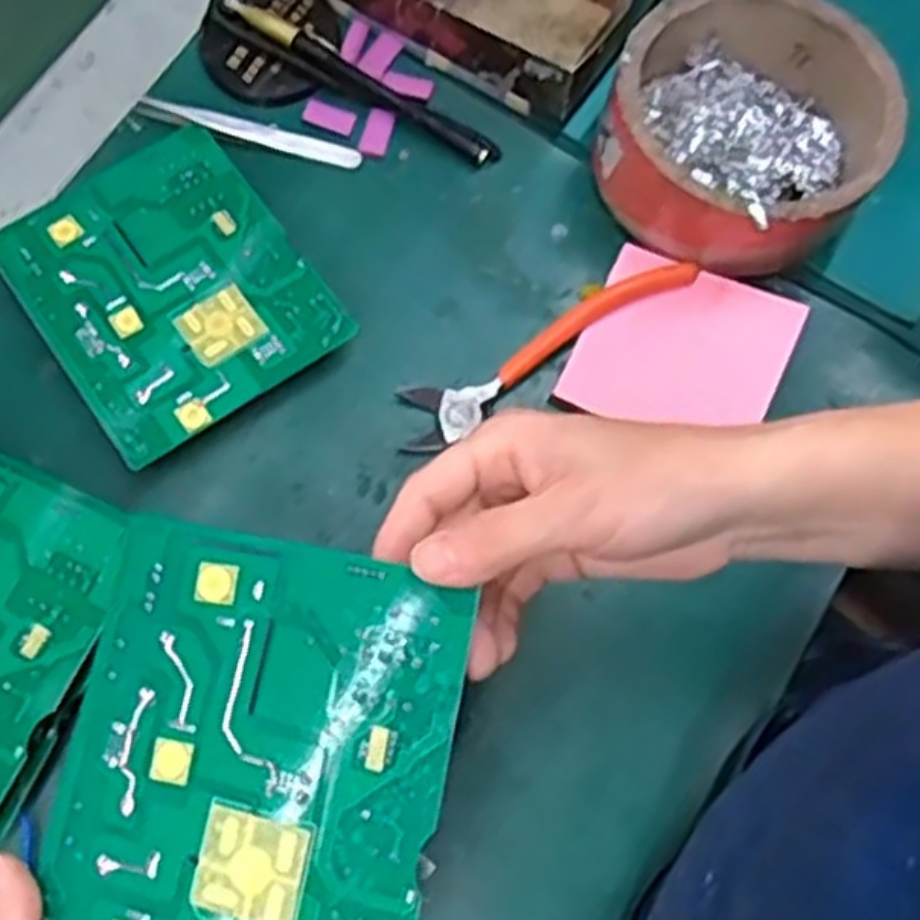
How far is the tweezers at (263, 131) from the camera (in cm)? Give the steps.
Edges: (139, 101), (362, 162)
Actual size across the line of sight ≈ 11.2 cm
Size in pixels = √((362 − 139)² + (162 − 101)²) = 231 px
Focal length ≈ 1040 px
Depth = focal length × actual size / size in pixels = 1040 × 11.2 / 231 = 50.4 cm
